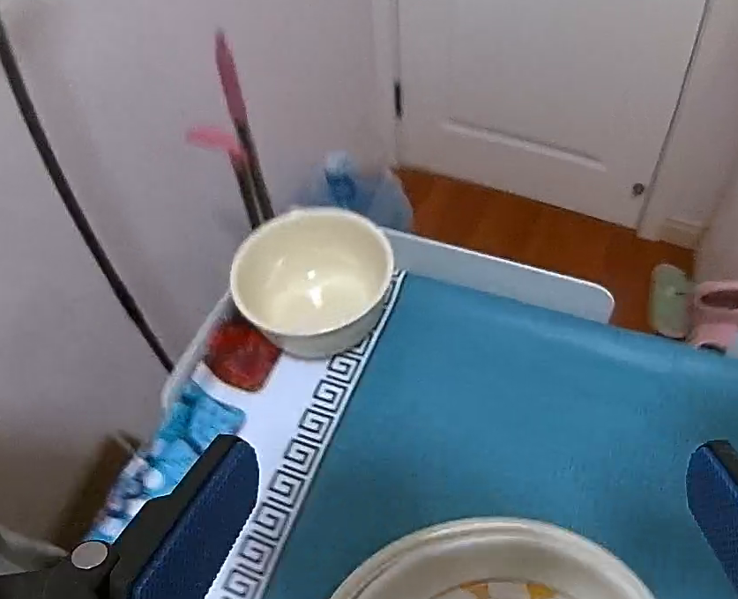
the point at x=146, y=202 depth	774mm
small cream bowl pixel	x=312, y=284
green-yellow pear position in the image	No green-yellow pear in view
farther of the point at x=522, y=107 and the blue tablecloth @ x=546, y=405	The point at x=522, y=107
